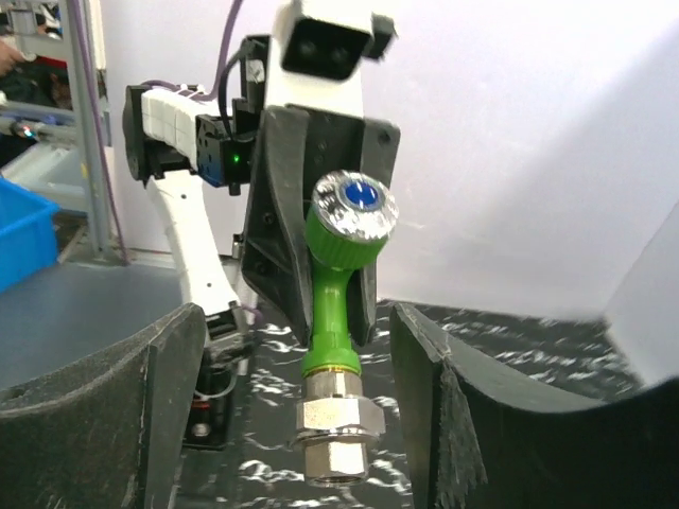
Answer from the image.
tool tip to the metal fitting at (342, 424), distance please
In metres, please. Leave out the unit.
0.059
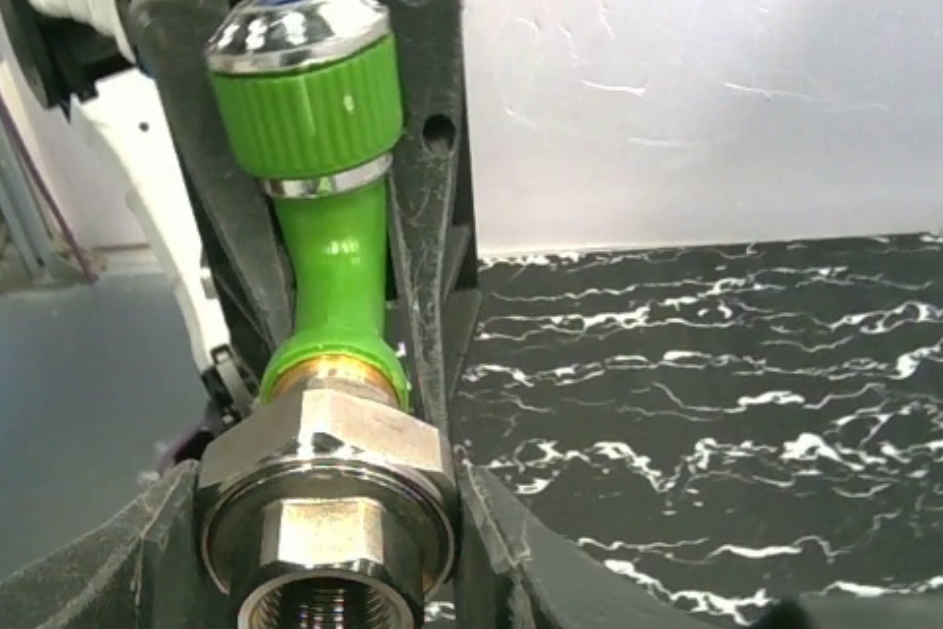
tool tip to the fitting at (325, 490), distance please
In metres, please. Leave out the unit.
0.030
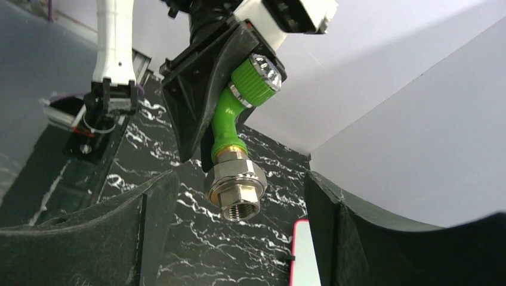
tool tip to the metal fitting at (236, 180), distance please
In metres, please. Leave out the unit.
0.012
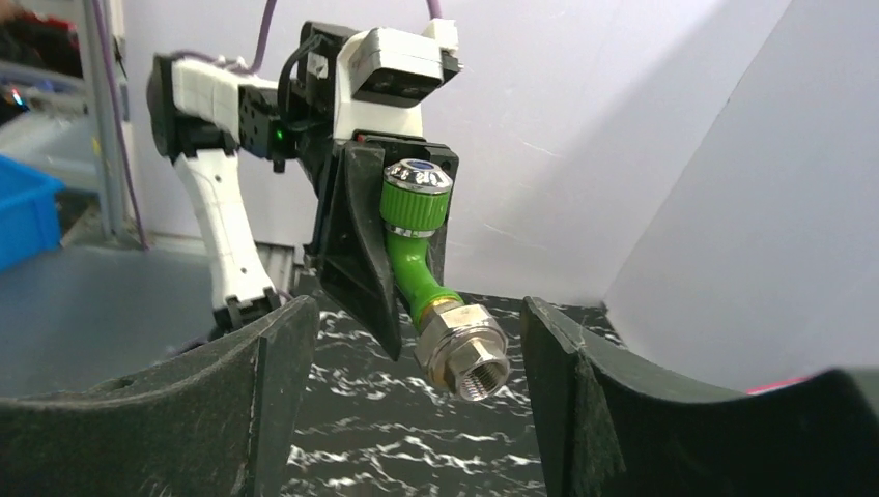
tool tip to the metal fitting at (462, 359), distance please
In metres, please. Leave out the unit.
0.048
